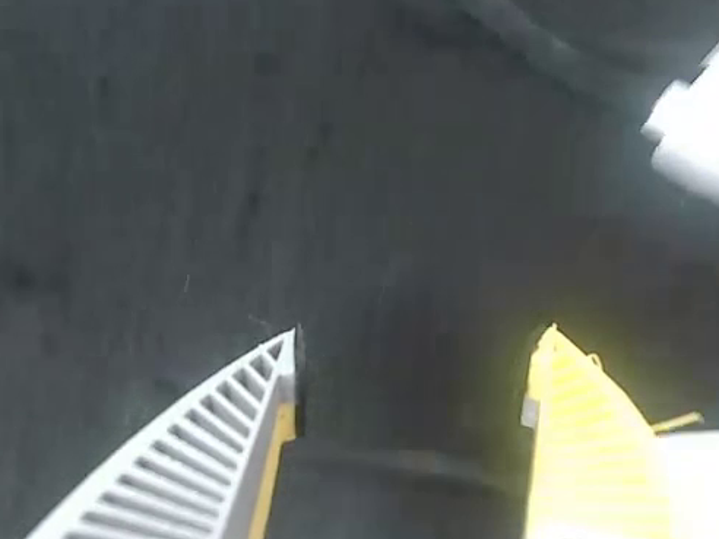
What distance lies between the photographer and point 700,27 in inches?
8.97

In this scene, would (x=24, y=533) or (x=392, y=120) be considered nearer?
(x=24, y=533)

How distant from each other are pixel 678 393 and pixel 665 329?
0.019m

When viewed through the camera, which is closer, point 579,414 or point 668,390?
point 579,414

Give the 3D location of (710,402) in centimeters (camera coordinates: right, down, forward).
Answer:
(10.3, 3.9, 19.5)

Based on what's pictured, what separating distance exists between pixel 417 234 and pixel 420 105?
43mm

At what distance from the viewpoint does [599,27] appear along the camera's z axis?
8.85 inches

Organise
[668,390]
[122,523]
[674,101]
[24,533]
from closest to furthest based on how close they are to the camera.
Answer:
1. [122,523]
2. [24,533]
3. [668,390]
4. [674,101]

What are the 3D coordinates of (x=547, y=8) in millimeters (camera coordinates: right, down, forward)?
(64, -90, 225)

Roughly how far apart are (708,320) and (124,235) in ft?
0.576

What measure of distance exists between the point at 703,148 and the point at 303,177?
130mm

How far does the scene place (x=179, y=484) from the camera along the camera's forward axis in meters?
0.089

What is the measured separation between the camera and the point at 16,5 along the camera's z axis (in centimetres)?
21.0

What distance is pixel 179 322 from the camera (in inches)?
7.43

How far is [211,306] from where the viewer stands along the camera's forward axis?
19.0cm

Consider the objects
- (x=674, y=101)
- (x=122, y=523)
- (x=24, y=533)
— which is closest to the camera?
(x=122, y=523)

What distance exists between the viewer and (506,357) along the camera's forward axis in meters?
0.194

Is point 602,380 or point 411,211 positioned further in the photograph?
point 411,211

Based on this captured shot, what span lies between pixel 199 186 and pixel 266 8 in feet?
0.215

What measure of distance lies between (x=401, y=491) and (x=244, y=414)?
0.293 ft

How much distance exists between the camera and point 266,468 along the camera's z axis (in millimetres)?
103

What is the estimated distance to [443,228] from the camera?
202 millimetres

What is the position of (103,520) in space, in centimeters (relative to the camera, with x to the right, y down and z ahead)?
(-3.1, 3.0, 8.3)
